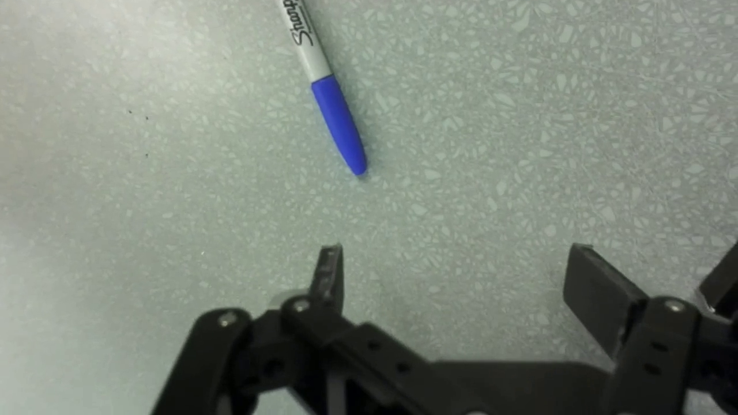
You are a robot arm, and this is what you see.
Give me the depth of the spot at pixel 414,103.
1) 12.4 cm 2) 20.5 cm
2) 20.5 cm
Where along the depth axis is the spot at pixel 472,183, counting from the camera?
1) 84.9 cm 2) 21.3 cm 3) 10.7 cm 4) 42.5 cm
2) 21.3 cm
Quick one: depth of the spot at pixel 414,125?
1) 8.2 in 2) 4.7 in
1) 8.2 in
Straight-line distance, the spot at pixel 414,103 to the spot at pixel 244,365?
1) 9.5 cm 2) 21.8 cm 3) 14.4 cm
3) 14.4 cm
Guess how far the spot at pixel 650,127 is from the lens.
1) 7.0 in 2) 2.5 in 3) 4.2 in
1) 7.0 in
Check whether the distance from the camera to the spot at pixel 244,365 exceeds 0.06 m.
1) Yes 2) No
1) Yes
